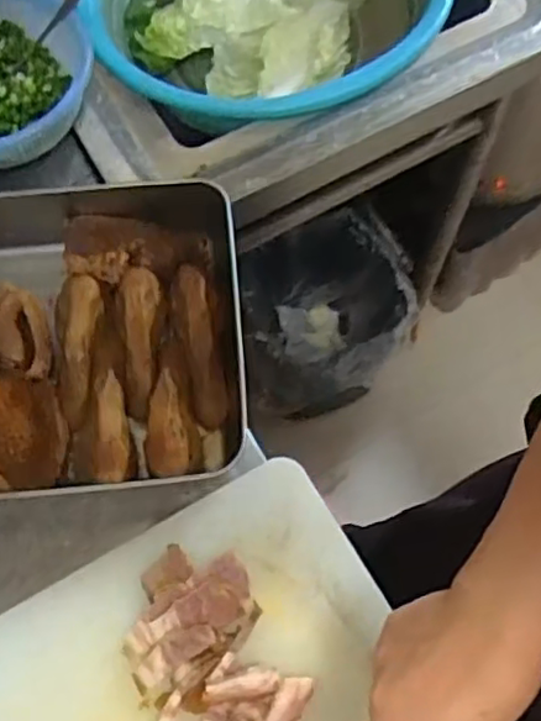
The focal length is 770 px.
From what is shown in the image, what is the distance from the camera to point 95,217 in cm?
63.1

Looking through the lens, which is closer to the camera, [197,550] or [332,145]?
[197,550]

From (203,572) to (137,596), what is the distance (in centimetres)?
4.9

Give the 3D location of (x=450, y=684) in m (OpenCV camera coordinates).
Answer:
(0.086, 0.155, 0.365)

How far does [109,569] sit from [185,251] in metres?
0.264

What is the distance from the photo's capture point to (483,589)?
36.5cm

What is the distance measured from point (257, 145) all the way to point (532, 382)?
86.7 centimetres

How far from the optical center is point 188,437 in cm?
57.1

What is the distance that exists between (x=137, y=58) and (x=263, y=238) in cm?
22.6

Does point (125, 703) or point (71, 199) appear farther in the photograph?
point (71, 199)

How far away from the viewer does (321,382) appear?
3.724 feet

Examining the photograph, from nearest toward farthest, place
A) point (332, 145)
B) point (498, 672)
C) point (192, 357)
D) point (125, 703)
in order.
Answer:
point (498, 672) → point (125, 703) → point (192, 357) → point (332, 145)

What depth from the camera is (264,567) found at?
524mm

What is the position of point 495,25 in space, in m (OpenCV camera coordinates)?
(0.215, -0.319, 0.756)

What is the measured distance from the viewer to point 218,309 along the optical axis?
1.987 ft

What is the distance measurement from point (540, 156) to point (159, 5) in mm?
671

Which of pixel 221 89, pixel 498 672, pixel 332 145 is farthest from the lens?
pixel 221 89

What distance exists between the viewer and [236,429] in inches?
23.82

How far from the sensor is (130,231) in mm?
629

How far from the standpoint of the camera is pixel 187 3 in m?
0.842

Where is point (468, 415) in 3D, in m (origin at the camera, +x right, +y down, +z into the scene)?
(0.351, 0.099, 1.377)

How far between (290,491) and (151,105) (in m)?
0.404
